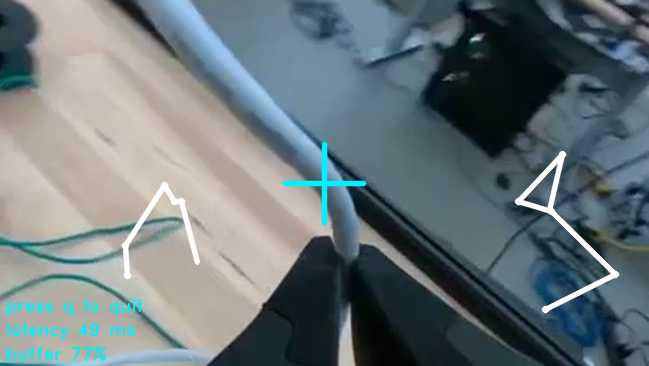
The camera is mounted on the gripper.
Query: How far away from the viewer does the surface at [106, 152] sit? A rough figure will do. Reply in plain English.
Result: 358 mm from the camera.
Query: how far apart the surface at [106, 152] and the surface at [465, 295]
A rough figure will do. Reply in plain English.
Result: It comes to 284 mm.
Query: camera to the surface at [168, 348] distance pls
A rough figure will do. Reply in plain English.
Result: It's roughly 281 mm from the lens.
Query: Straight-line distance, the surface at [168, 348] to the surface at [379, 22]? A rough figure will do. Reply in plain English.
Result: They're about 2981 mm apart.
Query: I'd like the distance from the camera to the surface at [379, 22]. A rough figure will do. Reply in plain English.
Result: It's about 3057 mm away.
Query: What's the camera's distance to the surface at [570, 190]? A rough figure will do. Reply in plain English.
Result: Depth: 2521 mm.
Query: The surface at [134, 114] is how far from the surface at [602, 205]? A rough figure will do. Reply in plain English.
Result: About 2622 mm, straight-line.
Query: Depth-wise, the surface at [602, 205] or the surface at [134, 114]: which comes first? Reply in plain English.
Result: That would be the surface at [134, 114].
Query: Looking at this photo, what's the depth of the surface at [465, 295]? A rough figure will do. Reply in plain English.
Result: 414 mm, roughly.
